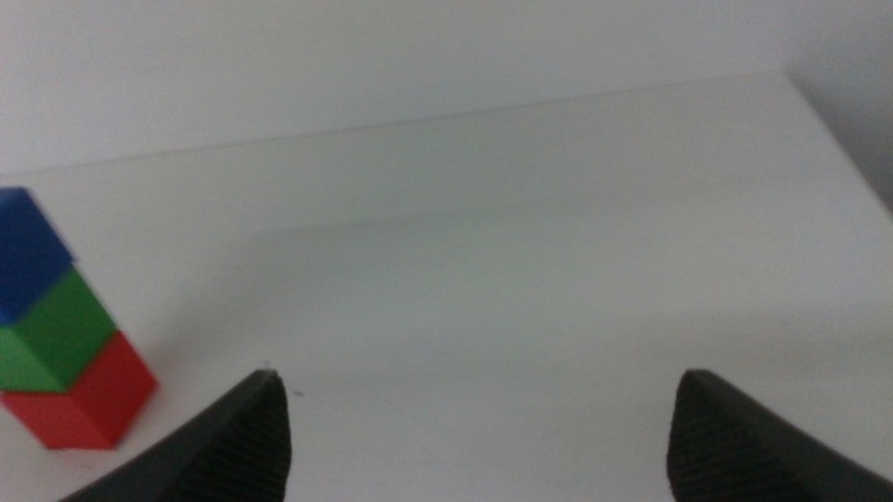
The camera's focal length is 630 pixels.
Input: Left/right offset of the red cube at (78, 419) with respect to the end effector? [centimetres]
Output: Left by 20.9 cm.
Input: Is the gripper going to be short of the red cube at (78, 419) even after moving 30 cm in the direction it points? True or false?
Output: False.
